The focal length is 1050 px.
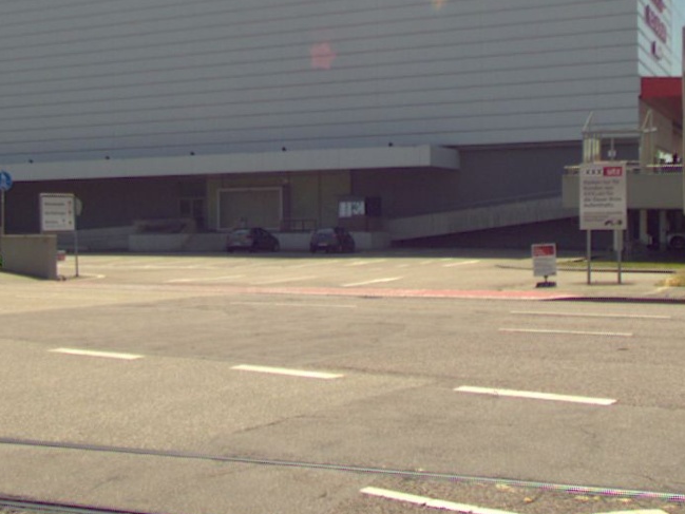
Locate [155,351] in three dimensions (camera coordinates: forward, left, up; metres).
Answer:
(12.23, 2.18, -1.07)

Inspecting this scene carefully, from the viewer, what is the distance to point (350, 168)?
60.6 m

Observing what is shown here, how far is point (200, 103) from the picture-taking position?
7020cm

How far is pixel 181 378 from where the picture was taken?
10118mm

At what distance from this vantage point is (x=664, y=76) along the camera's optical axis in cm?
5821

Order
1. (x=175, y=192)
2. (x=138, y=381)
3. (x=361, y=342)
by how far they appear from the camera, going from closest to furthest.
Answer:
1. (x=138, y=381)
2. (x=361, y=342)
3. (x=175, y=192)

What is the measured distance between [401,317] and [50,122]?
63.8 m

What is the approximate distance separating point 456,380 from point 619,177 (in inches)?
754

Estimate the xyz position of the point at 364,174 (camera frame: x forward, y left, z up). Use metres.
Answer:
(66.40, -1.39, 5.05)

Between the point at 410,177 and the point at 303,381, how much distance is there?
55771 millimetres

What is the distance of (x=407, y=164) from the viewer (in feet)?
194

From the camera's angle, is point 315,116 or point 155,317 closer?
point 155,317

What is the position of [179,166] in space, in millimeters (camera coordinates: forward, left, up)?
(65237, 10191, 5532)

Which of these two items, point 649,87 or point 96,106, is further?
point 96,106

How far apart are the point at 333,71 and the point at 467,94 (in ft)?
29.4

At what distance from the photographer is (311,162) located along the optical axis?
61564mm

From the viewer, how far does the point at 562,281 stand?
88.8ft

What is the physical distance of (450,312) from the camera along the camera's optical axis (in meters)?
17.5

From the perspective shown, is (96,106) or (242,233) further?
(96,106)

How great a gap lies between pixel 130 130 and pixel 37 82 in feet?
29.5

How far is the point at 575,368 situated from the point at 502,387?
4.59 feet

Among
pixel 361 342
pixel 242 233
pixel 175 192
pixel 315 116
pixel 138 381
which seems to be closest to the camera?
pixel 138 381

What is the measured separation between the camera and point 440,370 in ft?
34.0
